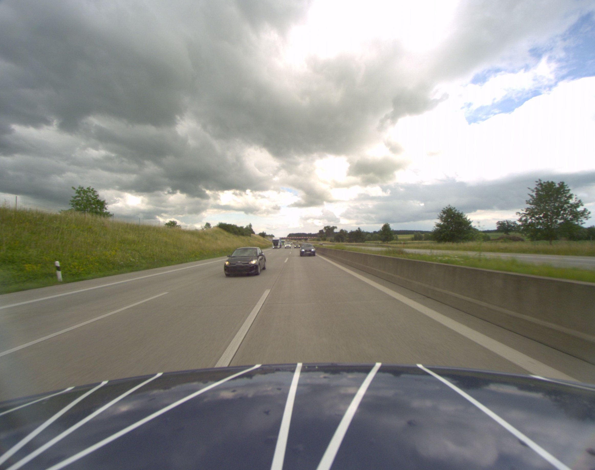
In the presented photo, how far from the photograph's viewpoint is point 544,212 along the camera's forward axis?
100 ft

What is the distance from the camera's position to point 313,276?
11492mm

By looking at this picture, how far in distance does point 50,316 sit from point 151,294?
2.64 metres

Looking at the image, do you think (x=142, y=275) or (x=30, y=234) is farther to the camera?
(x=30, y=234)

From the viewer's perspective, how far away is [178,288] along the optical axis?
372 inches

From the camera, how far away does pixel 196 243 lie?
42125 mm

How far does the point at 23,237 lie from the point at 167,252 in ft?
39.7

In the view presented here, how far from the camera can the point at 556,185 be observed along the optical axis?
31.1 m

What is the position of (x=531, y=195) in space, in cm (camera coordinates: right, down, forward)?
(3475, -581, 3452)

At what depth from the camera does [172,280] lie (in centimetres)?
1176

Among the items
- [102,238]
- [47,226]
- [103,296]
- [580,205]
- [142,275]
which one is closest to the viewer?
[103,296]

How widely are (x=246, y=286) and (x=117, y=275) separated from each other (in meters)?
10.6

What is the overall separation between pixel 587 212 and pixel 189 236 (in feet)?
197

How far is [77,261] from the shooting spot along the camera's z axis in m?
16.9

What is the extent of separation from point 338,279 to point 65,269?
17.7 meters

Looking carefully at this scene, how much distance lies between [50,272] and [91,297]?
9.41 m

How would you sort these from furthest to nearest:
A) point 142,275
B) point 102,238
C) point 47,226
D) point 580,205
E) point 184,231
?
1. point 184,231
2. point 580,205
3. point 102,238
4. point 47,226
5. point 142,275

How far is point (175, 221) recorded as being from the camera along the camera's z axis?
60.1m

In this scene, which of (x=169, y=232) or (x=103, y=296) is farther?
(x=169, y=232)

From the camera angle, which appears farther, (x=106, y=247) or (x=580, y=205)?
(x=580, y=205)

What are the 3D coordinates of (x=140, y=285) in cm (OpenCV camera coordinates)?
(-710, 232, 1052)

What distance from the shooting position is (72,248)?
1839 cm

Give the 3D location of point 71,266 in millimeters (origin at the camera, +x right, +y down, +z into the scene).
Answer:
(-15339, 2198, 15939)
